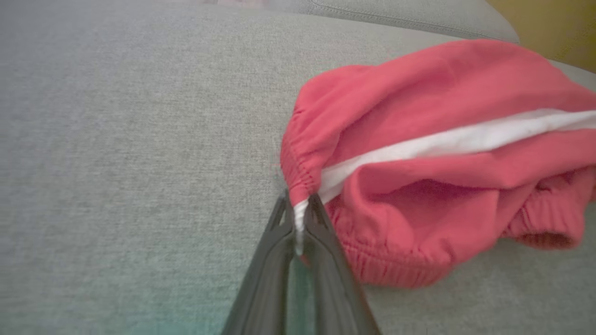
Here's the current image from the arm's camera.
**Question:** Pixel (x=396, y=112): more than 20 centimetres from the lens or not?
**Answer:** no

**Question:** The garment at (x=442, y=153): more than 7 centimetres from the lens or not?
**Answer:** yes

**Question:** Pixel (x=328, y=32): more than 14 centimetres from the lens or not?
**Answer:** yes

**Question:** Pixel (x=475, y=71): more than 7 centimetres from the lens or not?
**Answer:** yes

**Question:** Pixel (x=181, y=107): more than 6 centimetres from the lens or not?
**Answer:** yes

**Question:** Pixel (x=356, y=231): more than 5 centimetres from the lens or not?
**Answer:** yes

